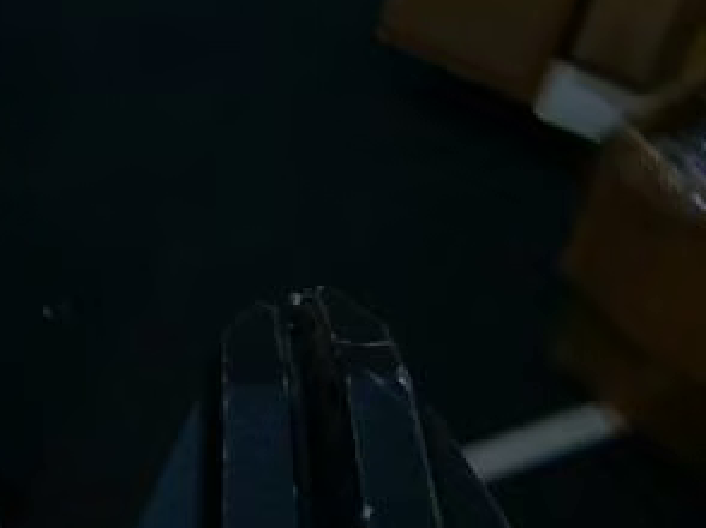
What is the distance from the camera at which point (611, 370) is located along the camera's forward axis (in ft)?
3.191

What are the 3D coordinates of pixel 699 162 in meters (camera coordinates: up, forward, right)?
(0.079, 0.777, 0.260)

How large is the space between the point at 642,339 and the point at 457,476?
83.1 centimetres

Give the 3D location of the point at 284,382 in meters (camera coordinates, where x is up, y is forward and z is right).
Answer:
(-0.010, 0.086, -0.006)

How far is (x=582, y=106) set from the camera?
1189mm

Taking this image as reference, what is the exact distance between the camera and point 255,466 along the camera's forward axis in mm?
76

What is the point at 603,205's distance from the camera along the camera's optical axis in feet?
2.771

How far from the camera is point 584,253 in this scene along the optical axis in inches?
34.96

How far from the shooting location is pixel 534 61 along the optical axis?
1203 mm

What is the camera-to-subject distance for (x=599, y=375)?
39.09 inches

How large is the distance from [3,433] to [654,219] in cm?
65.1

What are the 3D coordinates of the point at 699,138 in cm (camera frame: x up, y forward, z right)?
(10.0, 80.0, 26.8)

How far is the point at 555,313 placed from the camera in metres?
1.098

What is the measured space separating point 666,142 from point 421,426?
0.772 m

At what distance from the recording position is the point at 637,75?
114.6 centimetres
